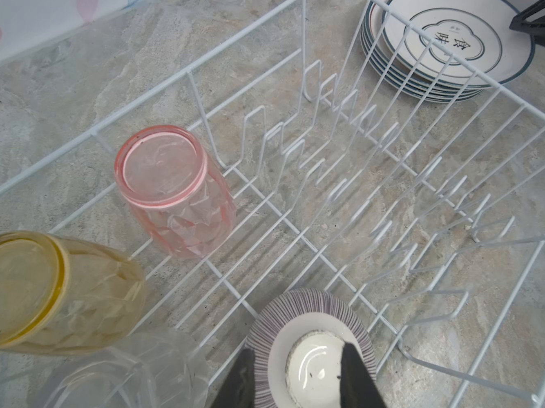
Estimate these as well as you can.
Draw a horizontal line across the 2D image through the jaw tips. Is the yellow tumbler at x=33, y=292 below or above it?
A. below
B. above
B
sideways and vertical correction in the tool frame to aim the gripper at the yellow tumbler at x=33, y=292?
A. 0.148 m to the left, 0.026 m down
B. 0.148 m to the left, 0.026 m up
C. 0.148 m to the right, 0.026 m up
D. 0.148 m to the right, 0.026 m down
A
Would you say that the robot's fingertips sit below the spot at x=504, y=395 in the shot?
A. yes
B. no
B
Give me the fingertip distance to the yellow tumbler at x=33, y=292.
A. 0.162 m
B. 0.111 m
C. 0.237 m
A
